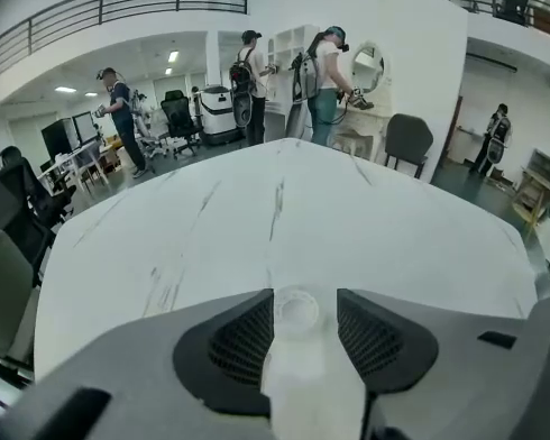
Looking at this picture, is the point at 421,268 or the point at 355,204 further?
the point at 355,204

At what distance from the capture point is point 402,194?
0.26m

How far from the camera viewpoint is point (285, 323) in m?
0.14

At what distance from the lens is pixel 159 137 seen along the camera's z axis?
8.787 ft

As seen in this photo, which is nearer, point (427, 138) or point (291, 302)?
point (291, 302)

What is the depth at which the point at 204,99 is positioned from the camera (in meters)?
2.60

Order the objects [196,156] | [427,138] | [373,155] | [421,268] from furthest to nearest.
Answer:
[196,156]
[373,155]
[427,138]
[421,268]

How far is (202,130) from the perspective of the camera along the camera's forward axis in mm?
2993

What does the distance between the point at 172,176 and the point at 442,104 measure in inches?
88.66

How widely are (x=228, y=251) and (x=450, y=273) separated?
26.9 centimetres

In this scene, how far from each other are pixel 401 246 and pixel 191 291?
0.809ft

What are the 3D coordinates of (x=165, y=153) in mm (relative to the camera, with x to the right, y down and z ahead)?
(-2182, -1252, 2986)

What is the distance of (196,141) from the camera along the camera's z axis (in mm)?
3169

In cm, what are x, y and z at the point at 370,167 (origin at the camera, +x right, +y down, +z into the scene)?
(22.9, -12.6, 35.5)

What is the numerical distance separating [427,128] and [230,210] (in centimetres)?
160.9

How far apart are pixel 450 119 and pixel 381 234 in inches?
81.02

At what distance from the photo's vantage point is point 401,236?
18.9 cm

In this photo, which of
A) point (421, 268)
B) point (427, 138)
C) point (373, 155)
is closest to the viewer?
point (421, 268)

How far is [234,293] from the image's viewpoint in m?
0.16

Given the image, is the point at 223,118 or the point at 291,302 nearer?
the point at 291,302

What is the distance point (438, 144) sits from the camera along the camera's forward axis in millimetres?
1204

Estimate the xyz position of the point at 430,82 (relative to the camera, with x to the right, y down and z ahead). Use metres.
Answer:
(1.523, -1.405, 0.949)

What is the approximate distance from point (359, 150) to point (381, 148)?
365mm
